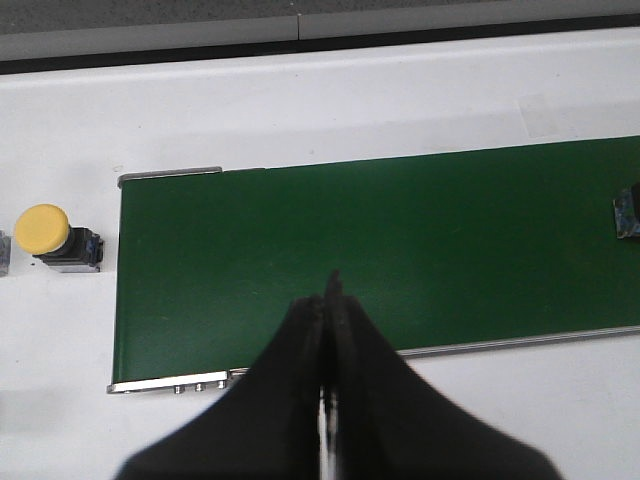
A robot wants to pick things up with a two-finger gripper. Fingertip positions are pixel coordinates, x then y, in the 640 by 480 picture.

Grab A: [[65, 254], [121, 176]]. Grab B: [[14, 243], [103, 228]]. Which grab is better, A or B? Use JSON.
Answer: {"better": "B", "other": "finger_hits_object"}

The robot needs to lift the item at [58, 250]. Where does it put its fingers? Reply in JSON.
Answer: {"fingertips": [[56, 280], [68, 203]]}

